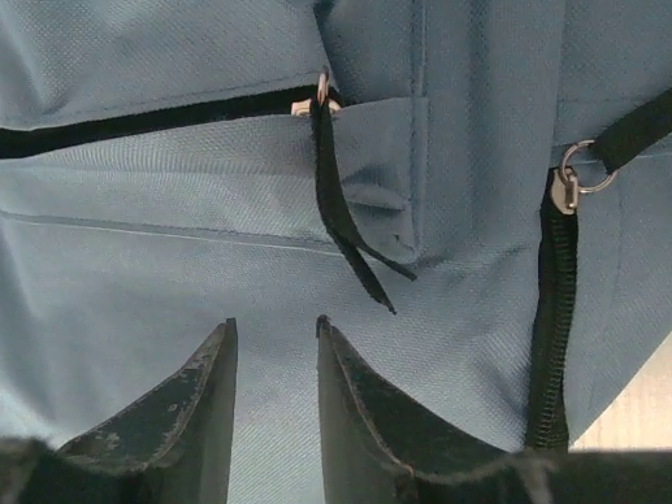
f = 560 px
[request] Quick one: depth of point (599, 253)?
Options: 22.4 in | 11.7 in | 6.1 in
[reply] 6.1 in
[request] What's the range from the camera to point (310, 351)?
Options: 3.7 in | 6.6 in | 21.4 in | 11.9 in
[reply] 6.6 in
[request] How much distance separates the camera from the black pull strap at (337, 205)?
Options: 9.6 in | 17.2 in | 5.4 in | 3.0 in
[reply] 5.4 in
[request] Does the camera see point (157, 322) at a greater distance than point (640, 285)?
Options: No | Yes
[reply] Yes
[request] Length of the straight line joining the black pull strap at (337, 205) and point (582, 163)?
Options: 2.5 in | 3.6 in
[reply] 2.5 in
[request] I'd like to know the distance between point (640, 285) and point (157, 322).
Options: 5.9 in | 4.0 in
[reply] 5.9 in
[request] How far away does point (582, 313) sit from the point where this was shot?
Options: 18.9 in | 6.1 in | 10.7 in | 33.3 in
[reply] 6.1 in
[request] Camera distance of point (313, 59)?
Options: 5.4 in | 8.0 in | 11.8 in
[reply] 5.4 in
